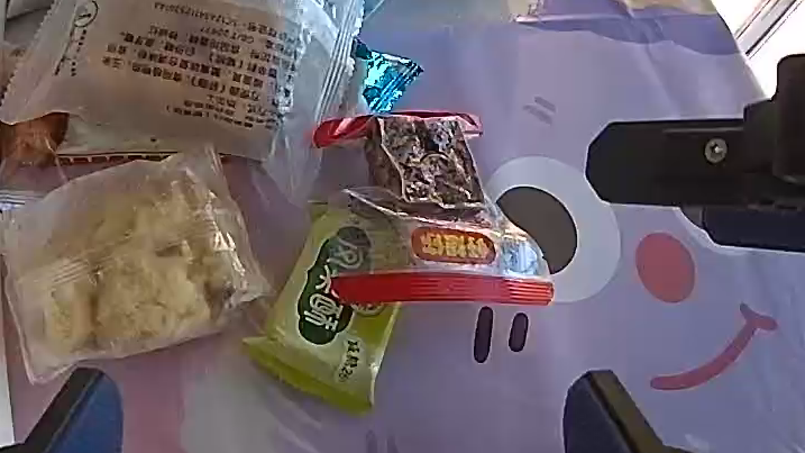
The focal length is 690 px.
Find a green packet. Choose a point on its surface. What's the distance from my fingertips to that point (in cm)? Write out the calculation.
Where the fingertips would meet: pixel (334, 381), depth: about 13.1 cm
Green packet: pixel (323, 343), depth: about 23.2 cm
Ahead = object depth - fingertip depth = 23.2 - 13.1 = 10.1 cm
Right of the fingertips: about -0.4 cm
Down from the fingertips: about 1.4 cm
Straight-line distance = sqrt(ahead^2 + right^2 + down^2) = sqrt(10.1^2 + (-0.4)^2 + 1.4^2) = 10.2 cm
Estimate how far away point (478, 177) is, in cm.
29.2
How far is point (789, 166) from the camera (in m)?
0.090
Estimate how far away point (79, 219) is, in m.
0.221
